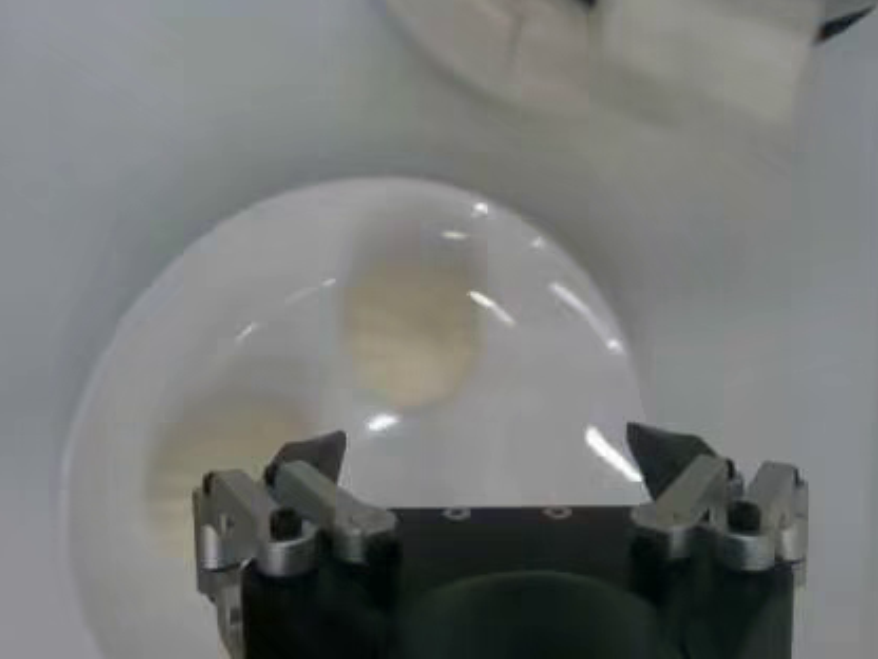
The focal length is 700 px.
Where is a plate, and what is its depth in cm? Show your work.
Pixel: (93, 431)
Edge pixels: (62, 493), (599, 296)
Apparent size = √((599 − 62)² + (493 − 296)²) = 572 px
Physical size ≈ 29.1 cm
Depth = focal length × physical size ÷ apparent size = 700 × 29.1 ÷ 572 = 35.6 cm
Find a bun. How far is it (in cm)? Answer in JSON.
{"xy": [412, 330], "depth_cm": 39.0}
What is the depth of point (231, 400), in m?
0.358
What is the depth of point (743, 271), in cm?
46.8
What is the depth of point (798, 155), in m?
0.484
